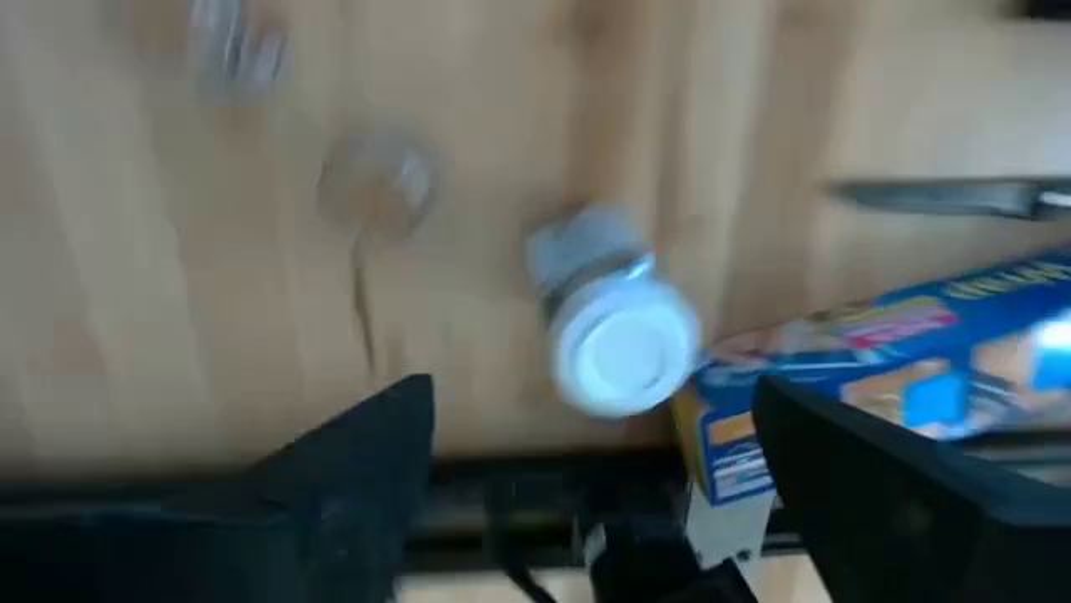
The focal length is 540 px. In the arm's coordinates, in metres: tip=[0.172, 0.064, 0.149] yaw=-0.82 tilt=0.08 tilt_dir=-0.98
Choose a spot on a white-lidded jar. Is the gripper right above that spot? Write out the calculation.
White-lidded jar: pixel (623, 342)
Where the gripper would land: (552, 257)
Gap right in the image ≈ 0.018 m
Gap up in the image ≈ -0.016 m
Image right, in the arm's axes = (cos(yaw), sin(yaw)) = (cos(-0.82), sin(-0.82)) = (0.682, -0.731)
Image up, in the arm's axes = (-sin(yaw), cos(yaw)) = (0.731, 0.682)
Move = gap right × image right + gap up × image up = 0.018 × (0.682, -0.731) + (-0.016) × (0.731, 0.682) = (0.001, -0.024) m
Target = tip + move = (0.172, 0.064) + (0.001, -0.024) = (0.173, 0.040) m
Distance to move = √(0.001² + (-0.024)²) = 0.024 m
Lined up (within 0.02 m)? 0.024 ≥ 0.02, so no
